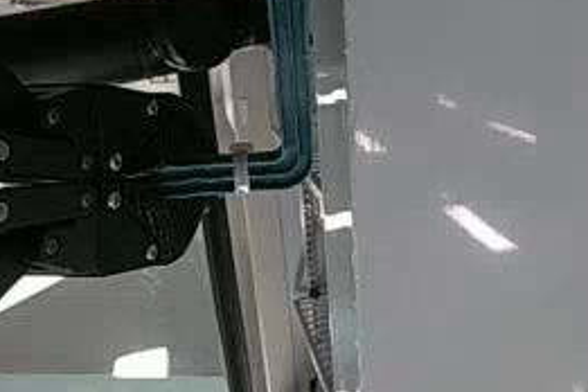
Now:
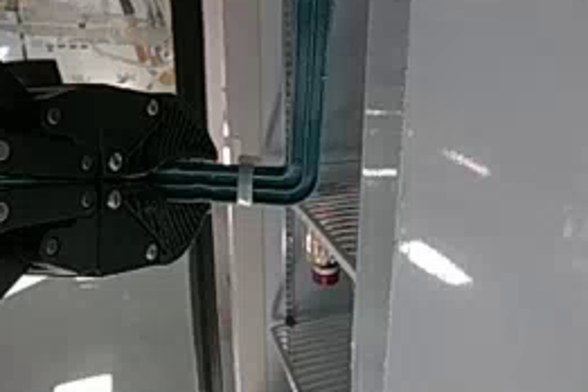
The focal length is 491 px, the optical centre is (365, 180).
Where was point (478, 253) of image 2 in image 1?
[474, 200]
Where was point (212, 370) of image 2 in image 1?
[237, 345]
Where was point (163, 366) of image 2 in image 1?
[189, 341]
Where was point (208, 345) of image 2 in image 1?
[231, 320]
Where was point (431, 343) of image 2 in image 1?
[418, 319]
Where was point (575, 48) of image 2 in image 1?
out of view
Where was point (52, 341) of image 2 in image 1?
[80, 317]
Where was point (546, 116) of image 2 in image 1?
[561, 4]
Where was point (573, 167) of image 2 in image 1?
out of view
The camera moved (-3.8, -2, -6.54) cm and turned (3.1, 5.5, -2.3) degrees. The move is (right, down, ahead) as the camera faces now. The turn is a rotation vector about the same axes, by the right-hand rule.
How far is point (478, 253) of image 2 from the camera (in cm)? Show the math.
Match in image 1: (474, 200)
Lens distortion: small
Without the rotation = (474, 200) rotated by (-3.1, -5.5, 2.3) degrees = (424, 230)
Shift in x = 424 - 478 = -54 px
Pixels from centre = 424 - 365 = 59 px
Depth = (focal length * move right - pixels from centre * move ahead) / shift = (491 * (-3.8) - 59 * (-6.54)) / (-54) = (-1865.8 - (-385.86)) / (-54) = -1479.94 / (-54) = 27.4 cm
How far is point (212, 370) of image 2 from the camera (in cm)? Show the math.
Match in image 1: (237, 345)
Lens distortion: small
Without the rotation = (237, 345) rotated by (-3.1, -5.5, 2.3) degrees = (175, 374)
Shift in x = 175 - 212 = -37 px
Pixels from centre = 175 - 365 = -190 px
Depth = (focal length * move right - pixels from centre * move ahead) / shift = (491 * (-3.8) - (-190) * (-6.54)) / (-37) = (-1865.8 - 1242.6) / (-37) = -3108.4 / (-37) = 84.0 cm
